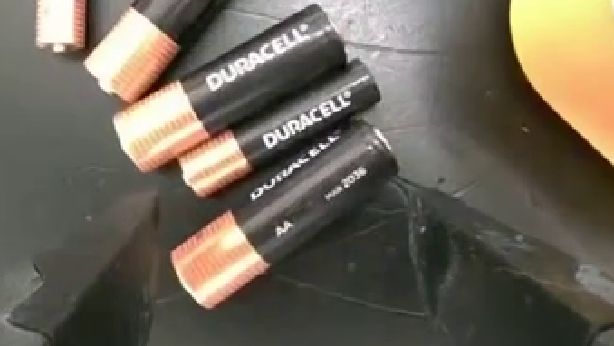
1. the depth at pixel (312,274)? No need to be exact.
about 138 mm
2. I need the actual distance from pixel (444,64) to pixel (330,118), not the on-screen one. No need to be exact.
about 31 mm
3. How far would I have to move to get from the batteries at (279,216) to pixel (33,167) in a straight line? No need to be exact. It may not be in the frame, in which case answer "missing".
about 62 mm
